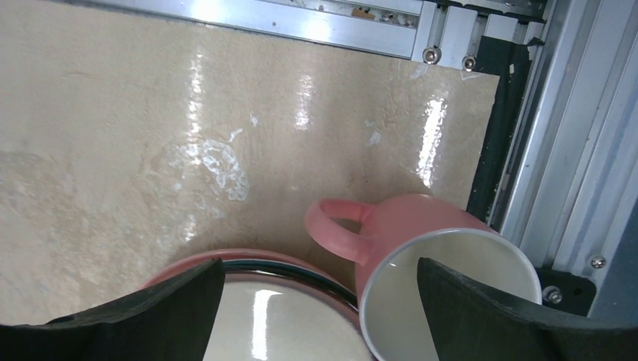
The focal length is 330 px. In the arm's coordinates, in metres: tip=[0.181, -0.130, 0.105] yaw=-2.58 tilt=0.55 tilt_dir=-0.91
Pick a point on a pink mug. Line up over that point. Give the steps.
Pink mug: pixel (415, 227)
Spot straight below the gripper: (321, 248)
Gap right in the picture ≈ 0.046 m
Gap up in the picture ≈ 0.013 m
Picture right, in the arm's axes = (cos(yaw), sin(yaw)) = (cos(-2.58), sin(-2.58)) = (-0.846, -0.533)
Picture up, in the arm's axes = (-sin(yaw), cos(yaw)) = (0.533, -0.846)
Move = gap right · picture right + gap up · picture up = 0.046 · (-0.846, -0.533) + 0.013 · (0.533, -0.846) = (-0.032, -0.036) m
Goal = tip + move = (0.181, -0.130) + (-0.032, -0.036) = (0.149, -0.166) m
Distance to move = √((-0.032)² + (-0.036)²) = 0.048 m
Already lined up (within 0.02 m)? 0.048 ≥ 0.02, so no
